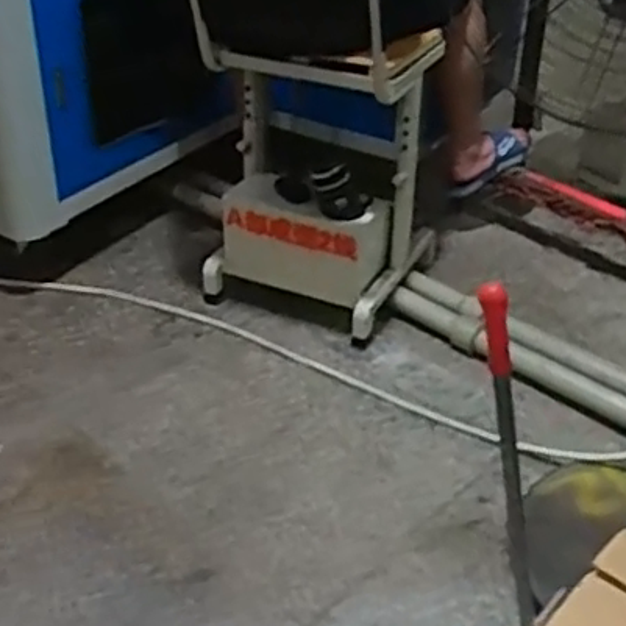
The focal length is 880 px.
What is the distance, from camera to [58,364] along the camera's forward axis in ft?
6.028

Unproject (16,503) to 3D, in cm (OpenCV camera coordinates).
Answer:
(-48.9, 31.3, 150.6)

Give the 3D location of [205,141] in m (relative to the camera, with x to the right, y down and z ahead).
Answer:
(-0.255, -0.407, 2.077)

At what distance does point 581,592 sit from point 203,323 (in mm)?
1358

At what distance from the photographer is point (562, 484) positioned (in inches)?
57.79

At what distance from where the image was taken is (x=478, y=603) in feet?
4.345

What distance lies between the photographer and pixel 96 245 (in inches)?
80.18

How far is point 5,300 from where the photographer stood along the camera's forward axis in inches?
77.44

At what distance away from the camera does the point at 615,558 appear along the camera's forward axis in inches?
25.73

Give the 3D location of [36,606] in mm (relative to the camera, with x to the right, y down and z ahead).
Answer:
(-406, 430, 1350)

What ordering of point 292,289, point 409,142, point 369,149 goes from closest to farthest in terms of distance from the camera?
point 409,142
point 292,289
point 369,149

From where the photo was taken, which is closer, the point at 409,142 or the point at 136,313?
the point at 409,142

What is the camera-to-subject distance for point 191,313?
1938mm

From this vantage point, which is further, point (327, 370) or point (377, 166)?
point (377, 166)

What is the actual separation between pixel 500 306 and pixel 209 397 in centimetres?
102.1

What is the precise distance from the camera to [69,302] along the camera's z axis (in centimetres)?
196.3

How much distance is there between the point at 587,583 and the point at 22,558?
1026mm

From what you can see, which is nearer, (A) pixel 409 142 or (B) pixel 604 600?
(B) pixel 604 600

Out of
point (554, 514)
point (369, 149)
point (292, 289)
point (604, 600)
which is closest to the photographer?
point (604, 600)

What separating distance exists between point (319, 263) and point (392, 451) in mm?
429

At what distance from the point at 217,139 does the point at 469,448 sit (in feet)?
3.234

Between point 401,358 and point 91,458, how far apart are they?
2.071ft

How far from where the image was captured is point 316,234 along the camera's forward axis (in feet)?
5.762
